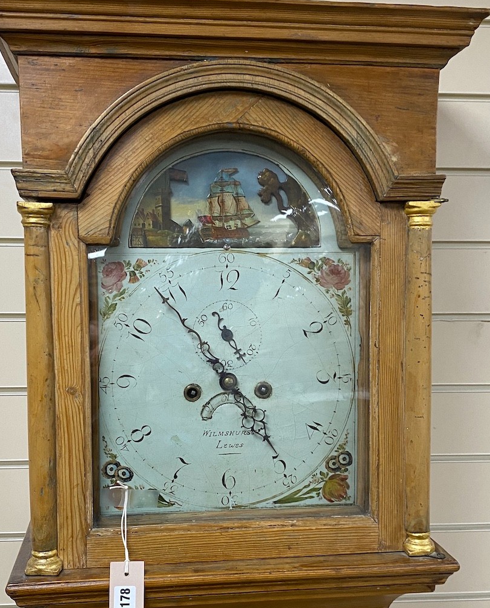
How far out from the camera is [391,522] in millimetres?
1032

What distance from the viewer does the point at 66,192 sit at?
93cm

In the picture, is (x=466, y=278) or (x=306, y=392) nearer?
(x=306, y=392)

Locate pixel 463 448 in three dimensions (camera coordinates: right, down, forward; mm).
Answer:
(521, 346, 1530)

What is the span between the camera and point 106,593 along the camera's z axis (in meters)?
0.96

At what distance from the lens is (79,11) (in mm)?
907

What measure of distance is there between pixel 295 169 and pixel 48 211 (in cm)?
39

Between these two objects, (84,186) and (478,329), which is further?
(478,329)

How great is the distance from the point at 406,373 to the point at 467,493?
26.5 inches

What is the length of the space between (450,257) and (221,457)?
80cm

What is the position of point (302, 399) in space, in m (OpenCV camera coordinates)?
(0.09, 0.16, 1.05)

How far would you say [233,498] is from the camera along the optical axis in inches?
40.4

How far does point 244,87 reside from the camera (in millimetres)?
971

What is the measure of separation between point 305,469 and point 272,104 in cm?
58

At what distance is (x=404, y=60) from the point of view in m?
1.00

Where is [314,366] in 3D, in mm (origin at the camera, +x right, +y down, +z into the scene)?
(114, 103, 1048)

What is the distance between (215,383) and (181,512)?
21cm

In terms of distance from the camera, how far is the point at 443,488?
1.53 metres

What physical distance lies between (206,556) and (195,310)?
388 millimetres

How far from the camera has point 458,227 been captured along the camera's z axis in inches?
59.5

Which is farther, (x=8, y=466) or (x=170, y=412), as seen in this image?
(x=8, y=466)
